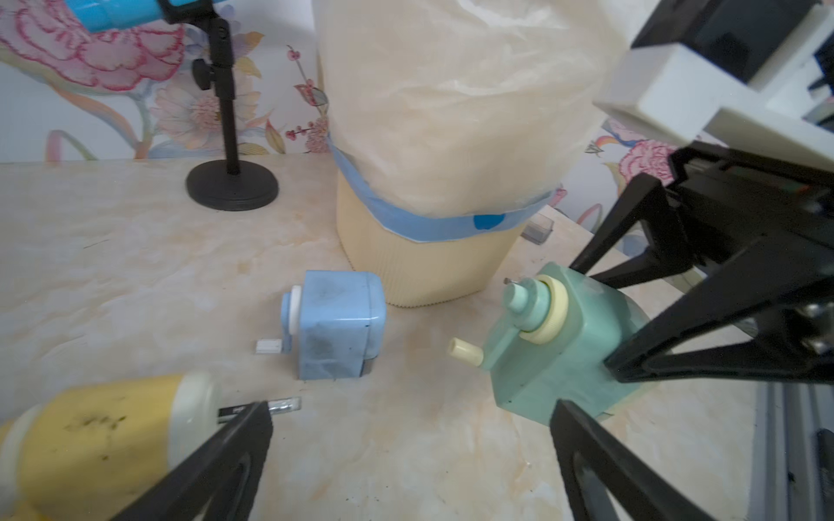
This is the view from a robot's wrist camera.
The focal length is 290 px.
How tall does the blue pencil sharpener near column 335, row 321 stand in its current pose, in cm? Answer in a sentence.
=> It stands 8.0 cm high.
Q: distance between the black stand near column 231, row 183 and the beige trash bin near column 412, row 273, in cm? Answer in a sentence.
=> The distance is about 28.5 cm.
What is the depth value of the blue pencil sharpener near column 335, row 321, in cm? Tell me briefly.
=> Roughly 20.5 cm.
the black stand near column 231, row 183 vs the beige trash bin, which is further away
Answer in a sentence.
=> That would be the black stand.
